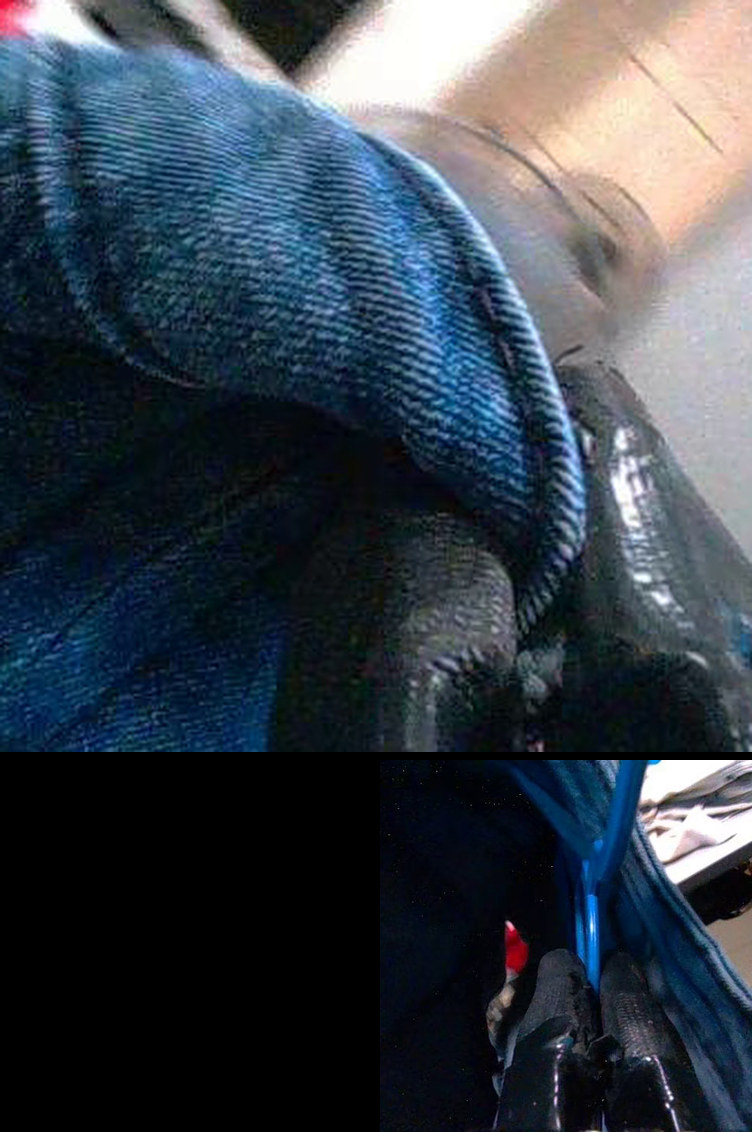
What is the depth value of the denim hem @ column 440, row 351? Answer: about 6.6 centimetres
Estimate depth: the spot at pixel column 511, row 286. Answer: about 6.9 centimetres
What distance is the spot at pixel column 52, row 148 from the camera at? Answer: about 7.7 centimetres
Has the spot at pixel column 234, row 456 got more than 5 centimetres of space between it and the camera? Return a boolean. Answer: true
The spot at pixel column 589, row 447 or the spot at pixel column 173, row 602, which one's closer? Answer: the spot at pixel column 589, row 447
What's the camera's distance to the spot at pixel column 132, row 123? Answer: about 7.8 centimetres
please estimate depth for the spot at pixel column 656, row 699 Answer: about 5.9 centimetres
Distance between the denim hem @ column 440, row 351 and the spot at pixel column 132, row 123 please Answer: about 3.5 centimetres
